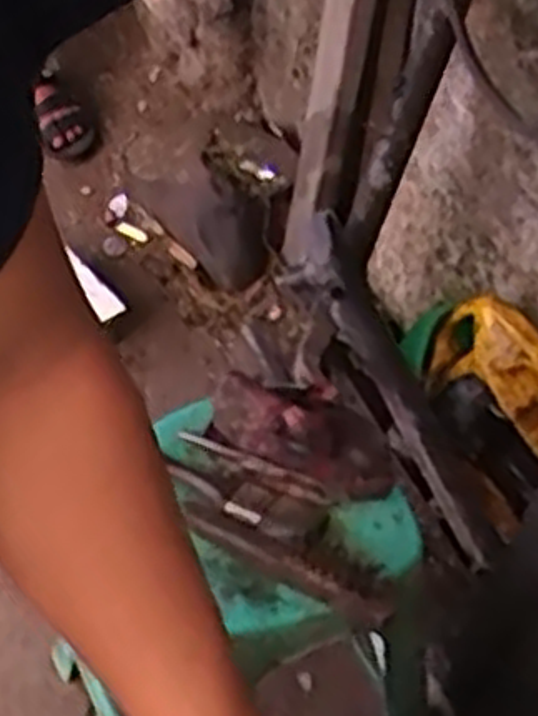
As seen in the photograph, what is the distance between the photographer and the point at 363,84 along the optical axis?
1471 mm

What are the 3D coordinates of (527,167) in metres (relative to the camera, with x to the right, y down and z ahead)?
(0.300, -0.223, 1.285)

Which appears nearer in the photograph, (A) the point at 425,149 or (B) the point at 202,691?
(B) the point at 202,691

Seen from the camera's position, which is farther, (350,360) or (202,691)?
(350,360)

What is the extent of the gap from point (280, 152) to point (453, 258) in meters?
0.42

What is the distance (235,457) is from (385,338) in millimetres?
537

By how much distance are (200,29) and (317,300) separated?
0.55 m

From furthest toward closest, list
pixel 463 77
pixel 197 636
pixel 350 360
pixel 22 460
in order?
pixel 350 360
pixel 463 77
pixel 197 636
pixel 22 460

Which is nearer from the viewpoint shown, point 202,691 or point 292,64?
point 202,691

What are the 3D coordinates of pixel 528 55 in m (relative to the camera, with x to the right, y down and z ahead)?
(0.291, -0.338, 1.218)

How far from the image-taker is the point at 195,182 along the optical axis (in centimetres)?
181.8

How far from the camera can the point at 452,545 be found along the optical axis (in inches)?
54.22

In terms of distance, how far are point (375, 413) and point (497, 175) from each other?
0.37m

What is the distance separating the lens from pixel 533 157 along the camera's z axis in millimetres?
1265

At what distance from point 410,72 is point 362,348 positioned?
1.328 ft

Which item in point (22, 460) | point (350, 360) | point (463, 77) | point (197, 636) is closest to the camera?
point (22, 460)

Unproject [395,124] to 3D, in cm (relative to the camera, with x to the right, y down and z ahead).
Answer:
(16.8, -31.0, 144.0)

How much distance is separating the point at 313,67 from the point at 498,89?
1.274 feet

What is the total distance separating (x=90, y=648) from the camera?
46.9 centimetres

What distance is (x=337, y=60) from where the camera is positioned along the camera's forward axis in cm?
152.9

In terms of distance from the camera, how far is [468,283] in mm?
1427

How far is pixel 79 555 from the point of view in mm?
453

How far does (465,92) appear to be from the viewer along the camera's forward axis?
1.35 m
